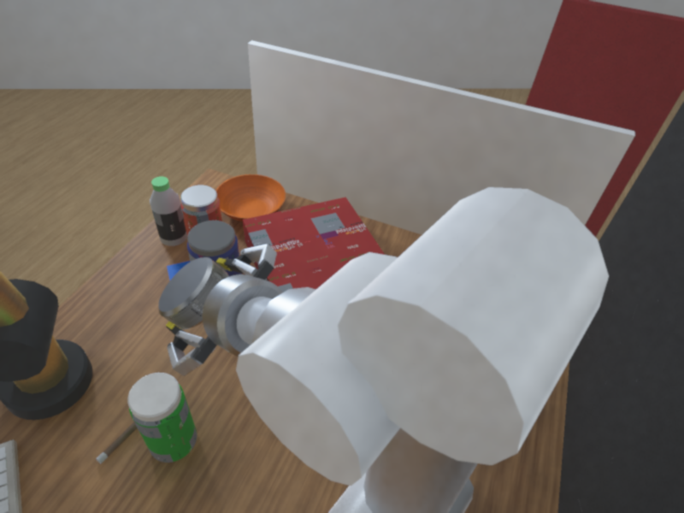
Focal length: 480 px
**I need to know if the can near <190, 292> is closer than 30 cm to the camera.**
no

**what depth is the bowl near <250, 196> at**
110.4 cm, roughly.

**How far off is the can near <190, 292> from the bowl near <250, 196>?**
approx 60.0 cm

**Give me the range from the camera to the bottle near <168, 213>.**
Its depth is about 92.5 cm.

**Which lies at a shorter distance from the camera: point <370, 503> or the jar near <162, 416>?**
Going with point <370, 503>.

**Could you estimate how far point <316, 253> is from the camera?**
That's 90.7 cm.

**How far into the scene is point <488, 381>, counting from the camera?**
21.2 cm.

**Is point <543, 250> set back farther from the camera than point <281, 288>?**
no

